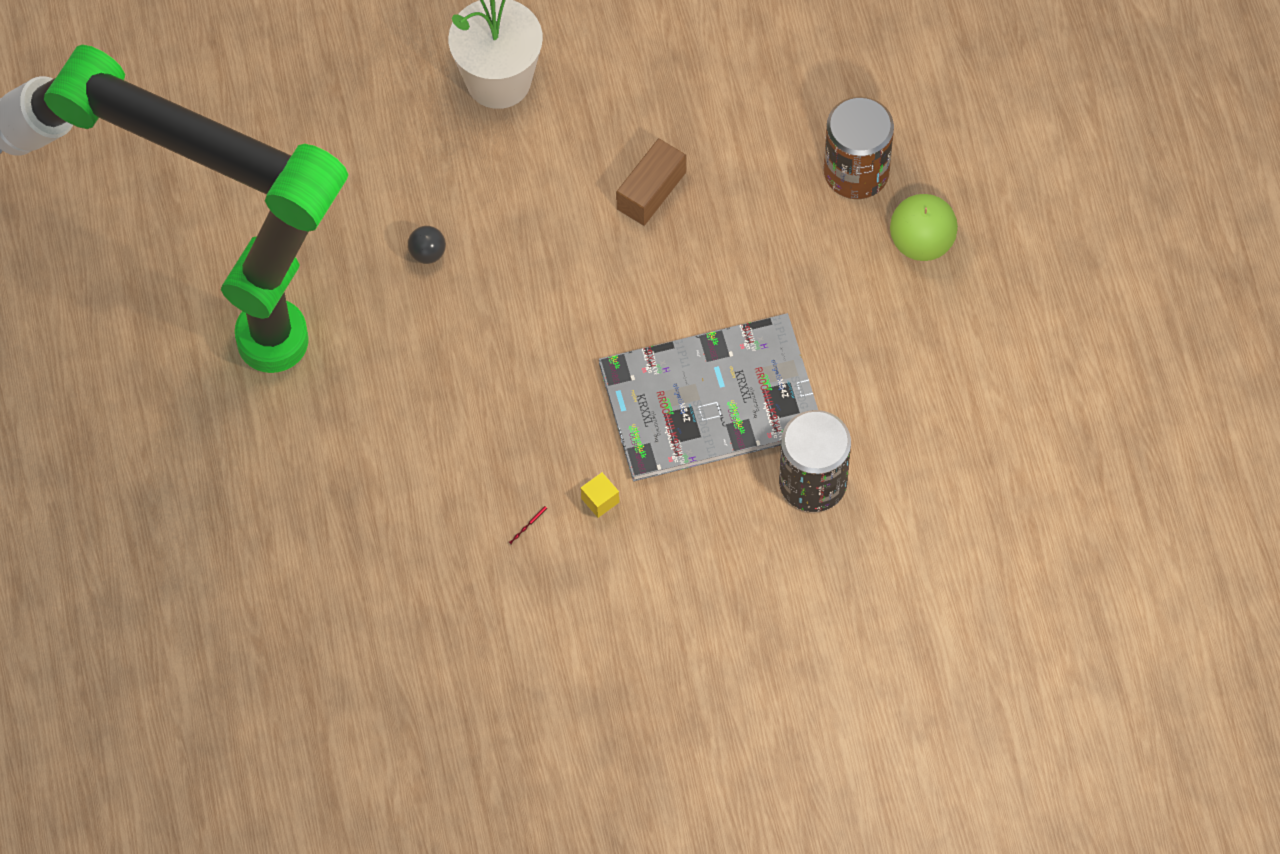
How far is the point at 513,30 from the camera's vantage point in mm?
4670

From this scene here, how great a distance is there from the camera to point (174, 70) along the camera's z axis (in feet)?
15.617

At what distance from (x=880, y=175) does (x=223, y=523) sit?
0.822m

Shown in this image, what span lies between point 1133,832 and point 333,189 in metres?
1.067

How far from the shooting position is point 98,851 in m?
4.364

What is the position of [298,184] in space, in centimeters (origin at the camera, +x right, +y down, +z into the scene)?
(-34.1, -24.2, 417.7)

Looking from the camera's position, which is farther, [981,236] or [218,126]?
[981,236]

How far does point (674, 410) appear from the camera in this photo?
4.560m

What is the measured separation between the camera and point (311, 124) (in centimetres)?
472.9

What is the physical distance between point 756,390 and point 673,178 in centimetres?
27.2

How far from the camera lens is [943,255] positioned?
183.17 inches

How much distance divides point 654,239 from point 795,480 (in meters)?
0.368

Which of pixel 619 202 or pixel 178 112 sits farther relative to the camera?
pixel 619 202

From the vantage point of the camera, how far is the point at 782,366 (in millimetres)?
4582

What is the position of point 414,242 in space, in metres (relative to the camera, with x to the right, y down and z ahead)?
(-0.249, -0.204, 4.622)

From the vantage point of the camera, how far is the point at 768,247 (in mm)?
4659
